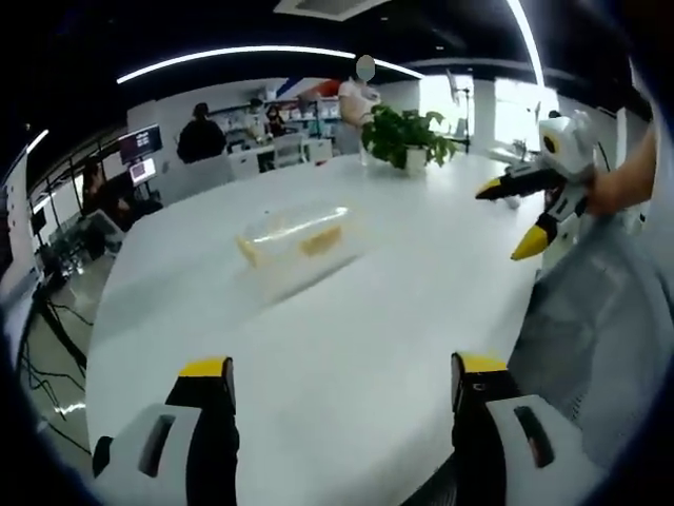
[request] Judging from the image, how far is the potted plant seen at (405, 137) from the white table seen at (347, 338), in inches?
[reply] ~28.3in
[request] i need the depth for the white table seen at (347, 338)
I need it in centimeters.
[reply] 23.5cm, roughly.
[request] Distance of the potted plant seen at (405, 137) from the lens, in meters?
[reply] It's roughly 0.699m from the lens.
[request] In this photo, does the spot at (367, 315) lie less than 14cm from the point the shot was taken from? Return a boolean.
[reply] false
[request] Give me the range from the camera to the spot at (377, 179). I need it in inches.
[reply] About 30.6in.
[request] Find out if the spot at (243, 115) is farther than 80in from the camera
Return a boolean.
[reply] true
